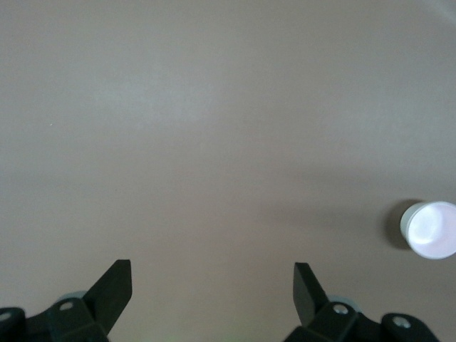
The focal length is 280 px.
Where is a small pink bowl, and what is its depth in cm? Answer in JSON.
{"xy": [429, 230], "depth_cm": 58.9}
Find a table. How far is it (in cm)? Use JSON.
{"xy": [212, 278], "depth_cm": 65.6}
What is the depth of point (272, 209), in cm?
62.6
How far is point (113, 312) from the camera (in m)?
0.131
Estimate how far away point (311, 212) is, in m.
0.622
